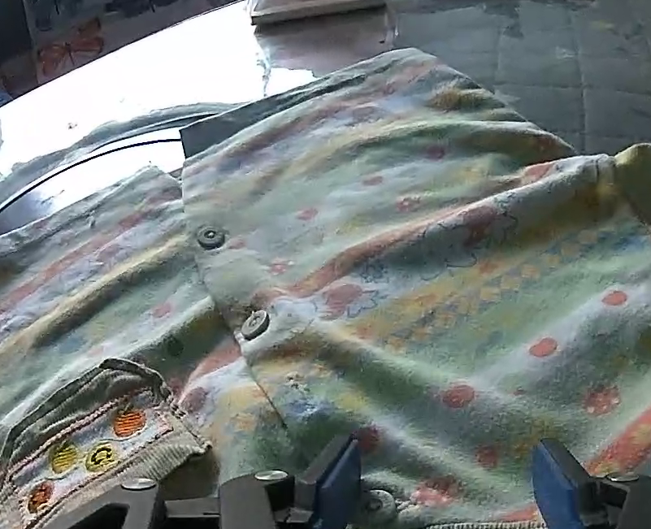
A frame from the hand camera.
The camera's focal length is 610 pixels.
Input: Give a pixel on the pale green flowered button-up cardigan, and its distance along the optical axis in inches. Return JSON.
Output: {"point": [485, 287], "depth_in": 8.5}
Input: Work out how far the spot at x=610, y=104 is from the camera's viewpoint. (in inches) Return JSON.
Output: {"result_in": 12.2}
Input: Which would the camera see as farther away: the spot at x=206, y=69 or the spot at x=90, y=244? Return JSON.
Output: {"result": "spot at x=206, y=69"}
